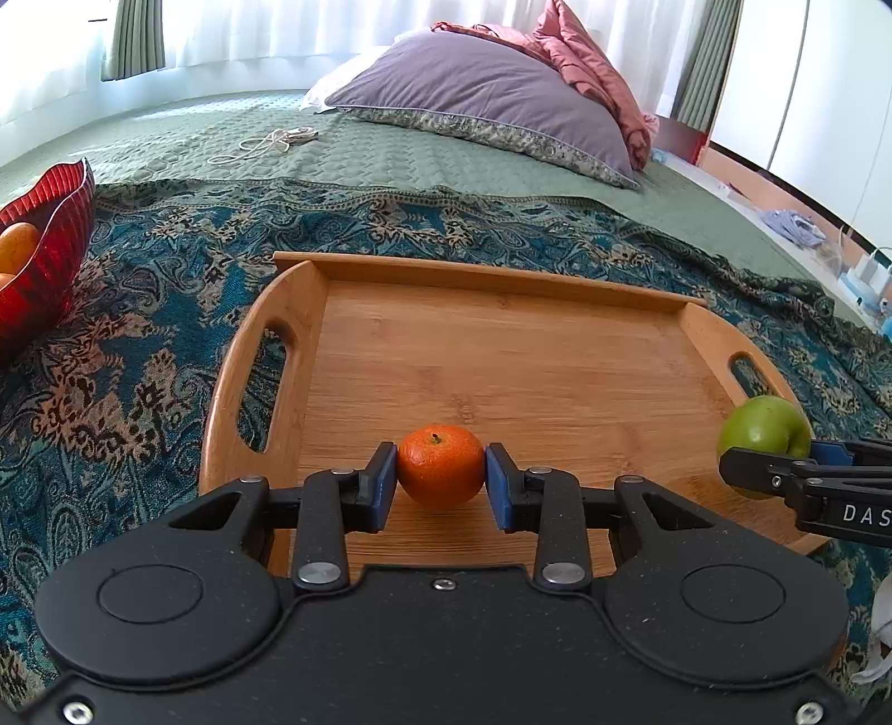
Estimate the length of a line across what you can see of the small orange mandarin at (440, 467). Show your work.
Real size ≈ 3.1 cm
Opposite edges: (440, 424), (440, 508)
Size in pixels = 508 - 424 = 84 px
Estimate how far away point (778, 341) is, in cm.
36.4
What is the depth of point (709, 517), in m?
0.07
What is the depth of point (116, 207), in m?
0.35
